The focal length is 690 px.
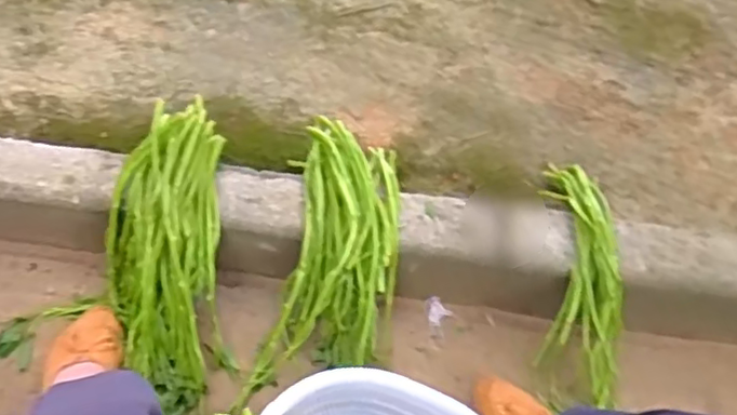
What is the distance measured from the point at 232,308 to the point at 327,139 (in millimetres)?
267

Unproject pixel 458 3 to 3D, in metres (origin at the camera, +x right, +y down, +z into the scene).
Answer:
(0.169, -0.388, 1.347)

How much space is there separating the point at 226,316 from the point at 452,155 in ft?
1.347

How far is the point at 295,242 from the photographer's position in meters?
0.902

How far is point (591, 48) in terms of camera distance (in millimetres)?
1322

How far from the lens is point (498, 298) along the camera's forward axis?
100.1 cm

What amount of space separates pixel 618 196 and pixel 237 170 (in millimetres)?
591

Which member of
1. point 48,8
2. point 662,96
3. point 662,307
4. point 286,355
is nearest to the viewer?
point 286,355

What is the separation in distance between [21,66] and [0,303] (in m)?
0.391

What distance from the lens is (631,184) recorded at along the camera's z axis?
3.693 ft

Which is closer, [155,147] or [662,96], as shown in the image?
[155,147]

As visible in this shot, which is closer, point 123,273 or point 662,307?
point 123,273

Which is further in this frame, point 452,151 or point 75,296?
point 452,151

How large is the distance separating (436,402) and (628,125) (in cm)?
62.1

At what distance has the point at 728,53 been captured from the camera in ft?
4.569

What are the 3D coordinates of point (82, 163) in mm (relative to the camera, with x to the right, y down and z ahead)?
(-385, -59, 895)

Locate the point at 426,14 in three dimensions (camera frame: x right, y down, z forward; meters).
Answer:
(0.105, -0.359, 1.308)

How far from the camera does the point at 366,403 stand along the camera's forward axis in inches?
34.21

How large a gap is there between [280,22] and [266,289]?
0.506m

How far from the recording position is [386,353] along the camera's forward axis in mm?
941

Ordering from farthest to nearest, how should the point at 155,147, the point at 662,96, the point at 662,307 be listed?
the point at 662,96
the point at 662,307
the point at 155,147

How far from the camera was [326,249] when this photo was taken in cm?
88.0

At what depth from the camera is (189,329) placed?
835 mm
